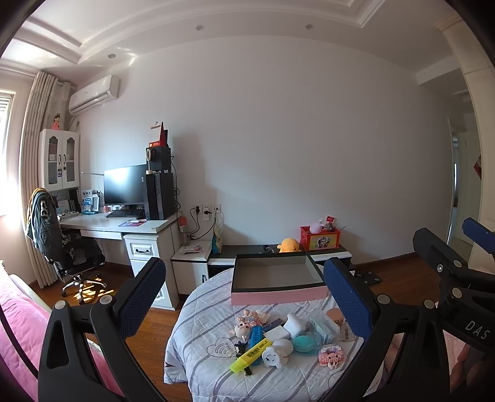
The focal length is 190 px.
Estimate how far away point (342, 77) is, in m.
1.50
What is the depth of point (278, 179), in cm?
167.8
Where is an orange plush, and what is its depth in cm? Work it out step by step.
Location: (289, 245)
Opposite edges: (277, 245), (298, 244)
Apparent size = √((298 - 277)² + (245 - 244)²) = 21 px
Physical size ≈ 17.4 cm
Depth = focal length × physical size / apparent size = 190 × 17.4 / 21 = 157.4 cm
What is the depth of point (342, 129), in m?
1.59
